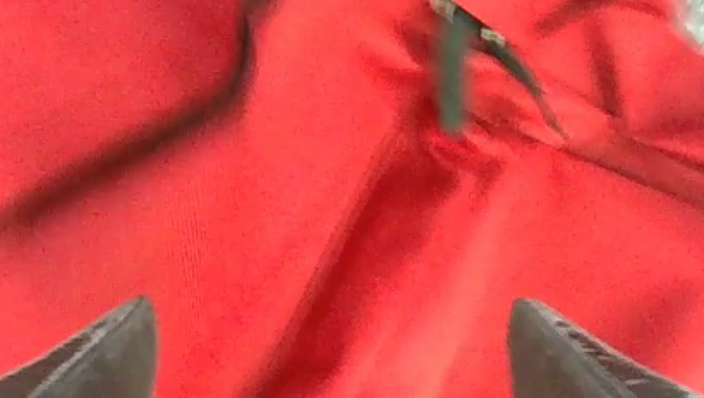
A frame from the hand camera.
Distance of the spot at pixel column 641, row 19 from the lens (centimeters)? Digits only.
31.7

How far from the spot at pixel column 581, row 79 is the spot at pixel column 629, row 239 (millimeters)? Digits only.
73

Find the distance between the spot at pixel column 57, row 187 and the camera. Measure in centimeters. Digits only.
24.4

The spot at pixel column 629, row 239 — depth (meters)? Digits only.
0.326

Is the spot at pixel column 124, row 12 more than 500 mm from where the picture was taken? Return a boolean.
false

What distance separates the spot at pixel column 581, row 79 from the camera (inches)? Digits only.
12.6

